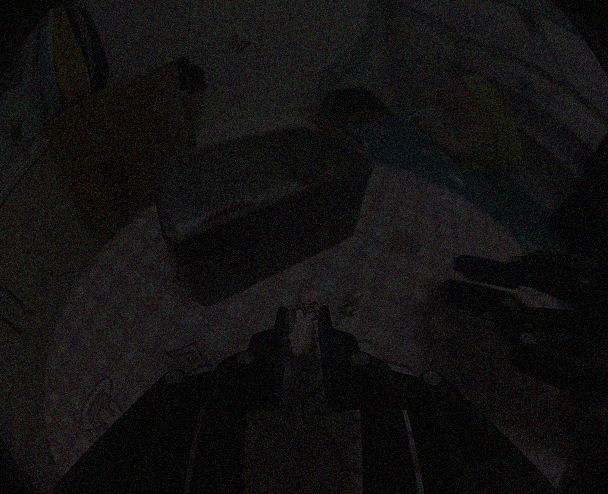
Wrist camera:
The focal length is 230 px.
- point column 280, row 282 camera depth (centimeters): 17.1
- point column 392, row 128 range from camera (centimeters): 122.4
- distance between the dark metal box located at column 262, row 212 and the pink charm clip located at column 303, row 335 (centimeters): 7.0
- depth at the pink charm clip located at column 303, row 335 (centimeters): 12.5
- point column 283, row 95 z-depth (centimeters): 120.0
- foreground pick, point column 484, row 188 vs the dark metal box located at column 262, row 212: dark metal box located at column 262, row 212
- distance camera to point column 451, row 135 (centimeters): 106.4
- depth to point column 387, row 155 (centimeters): 95.8
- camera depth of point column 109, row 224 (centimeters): 66.4
